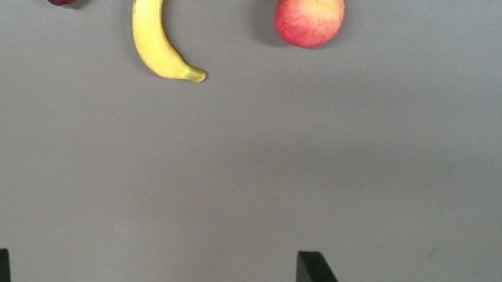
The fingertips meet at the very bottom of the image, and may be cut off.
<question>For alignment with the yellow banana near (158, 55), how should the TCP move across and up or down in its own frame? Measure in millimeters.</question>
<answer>It's 20 mm to the left and 70 mm up.</answer>
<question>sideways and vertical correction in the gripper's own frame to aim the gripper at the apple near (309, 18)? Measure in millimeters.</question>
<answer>Aligning the claw with the apple near (309, 18) in the gripper's own frame takes 146 mm to the right and 111 mm up.</answer>
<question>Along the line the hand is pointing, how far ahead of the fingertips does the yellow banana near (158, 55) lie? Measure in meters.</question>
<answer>About 0.424 m.</answer>
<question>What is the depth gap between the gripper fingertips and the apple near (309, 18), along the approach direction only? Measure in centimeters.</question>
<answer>Something like 37.5 cm.</answer>
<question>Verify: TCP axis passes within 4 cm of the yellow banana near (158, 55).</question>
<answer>No</answer>
